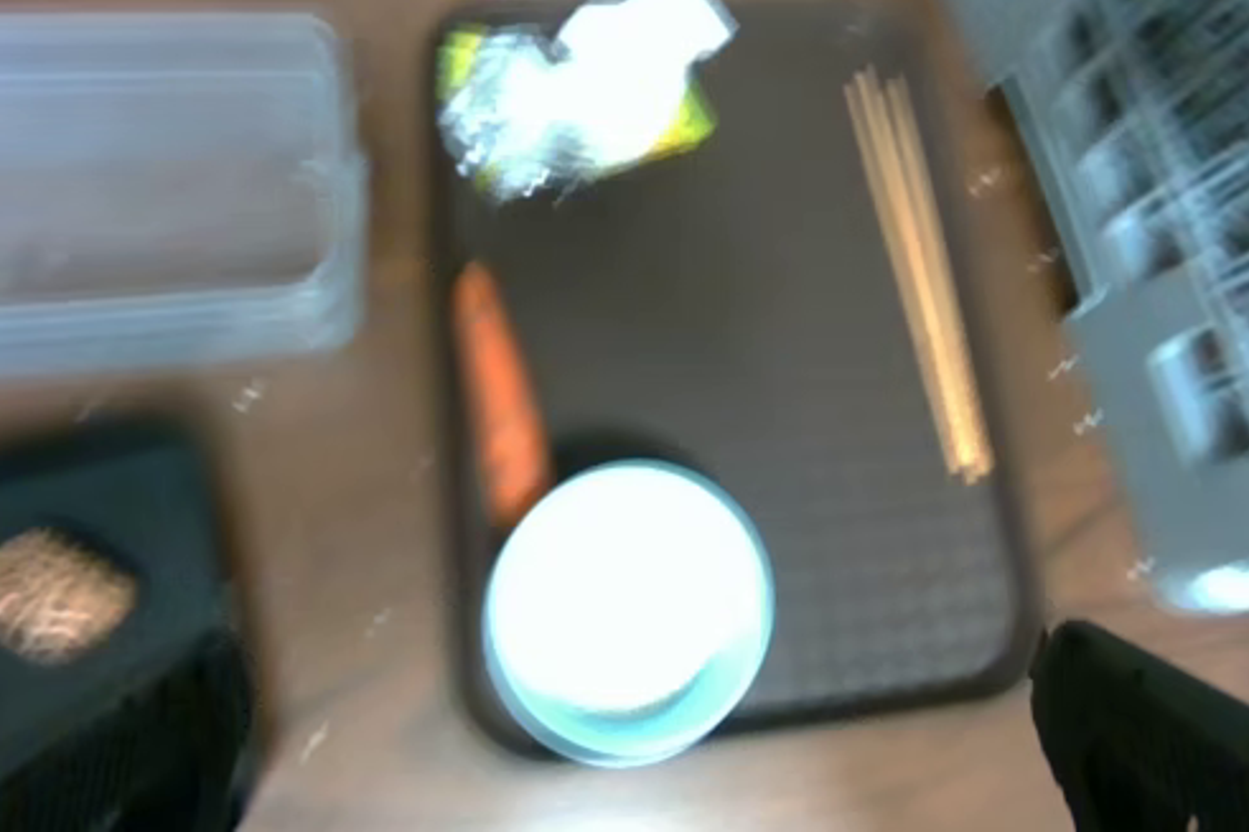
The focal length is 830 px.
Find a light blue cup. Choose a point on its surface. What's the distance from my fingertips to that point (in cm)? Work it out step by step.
Where the fingertips would meet: pixel (636, 667), depth ≈ 9.5 cm
Light blue cup: pixel (629, 591), depth ≈ 39.0 cm
Forward = object depth − fingertip depth = 39.0 − 9.5 = 29.5 cm
Right of the fingertips ≈ -0.6 cm
Down from the fingertips ≈ 6.8 cm
Distance = √(forward² + right² + down²) = √(29.5² + (-0.6)² + 6.8²) = 30.3 cm
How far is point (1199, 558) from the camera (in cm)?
41.3
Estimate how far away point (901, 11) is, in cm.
52.3
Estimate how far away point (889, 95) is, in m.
0.50
